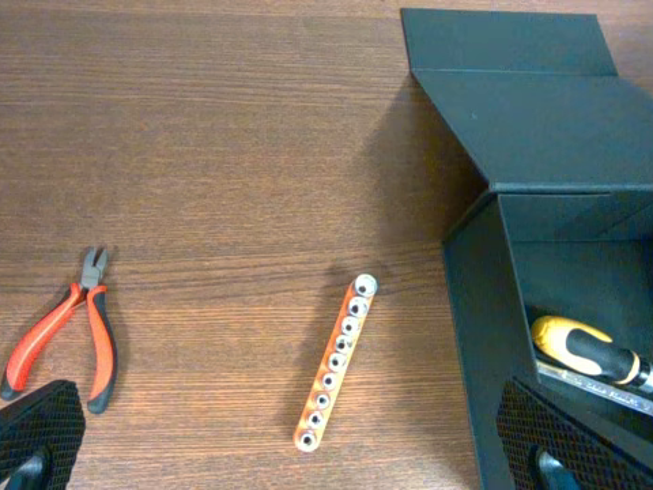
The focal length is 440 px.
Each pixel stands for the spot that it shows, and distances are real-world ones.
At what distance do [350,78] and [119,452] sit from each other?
34.2 centimetres

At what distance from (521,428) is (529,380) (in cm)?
17.3

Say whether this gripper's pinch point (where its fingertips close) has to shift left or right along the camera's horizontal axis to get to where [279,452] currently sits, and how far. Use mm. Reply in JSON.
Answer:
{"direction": "left", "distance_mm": 22}

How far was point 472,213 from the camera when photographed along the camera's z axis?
29.9 cm

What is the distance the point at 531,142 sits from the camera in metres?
0.32

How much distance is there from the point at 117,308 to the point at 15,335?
6.7 centimetres

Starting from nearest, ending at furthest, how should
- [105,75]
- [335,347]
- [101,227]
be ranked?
[335,347] → [101,227] → [105,75]

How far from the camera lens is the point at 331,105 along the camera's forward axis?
38.3 centimetres

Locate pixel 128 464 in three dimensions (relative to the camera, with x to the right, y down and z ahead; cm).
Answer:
(-12.2, 13.5, 26.1)

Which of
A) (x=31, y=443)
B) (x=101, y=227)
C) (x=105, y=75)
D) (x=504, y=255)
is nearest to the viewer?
(x=31, y=443)

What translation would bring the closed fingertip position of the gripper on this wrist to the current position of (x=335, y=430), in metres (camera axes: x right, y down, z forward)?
(0.013, 0.087, 0.192)

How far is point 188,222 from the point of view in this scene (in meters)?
0.32

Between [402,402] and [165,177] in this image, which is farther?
[165,177]

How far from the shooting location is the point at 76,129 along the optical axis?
338 mm

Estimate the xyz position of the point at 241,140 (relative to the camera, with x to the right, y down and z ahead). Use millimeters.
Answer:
(-70, -85, 357)

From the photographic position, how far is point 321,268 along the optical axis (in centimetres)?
32.6

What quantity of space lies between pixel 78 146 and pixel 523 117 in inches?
13.72

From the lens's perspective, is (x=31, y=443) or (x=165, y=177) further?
(x=165, y=177)

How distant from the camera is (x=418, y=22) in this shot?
433mm

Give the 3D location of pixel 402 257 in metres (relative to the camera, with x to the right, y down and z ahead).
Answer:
(0.056, 0.010, 0.339)

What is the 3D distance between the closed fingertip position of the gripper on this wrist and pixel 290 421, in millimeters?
207

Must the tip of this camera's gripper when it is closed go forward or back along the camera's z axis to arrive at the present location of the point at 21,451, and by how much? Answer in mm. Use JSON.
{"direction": "back", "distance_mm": 24}

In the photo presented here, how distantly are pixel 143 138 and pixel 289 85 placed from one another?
13.2 cm

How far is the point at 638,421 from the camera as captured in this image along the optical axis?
31.9cm

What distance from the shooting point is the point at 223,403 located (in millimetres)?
282

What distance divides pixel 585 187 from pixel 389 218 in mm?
130
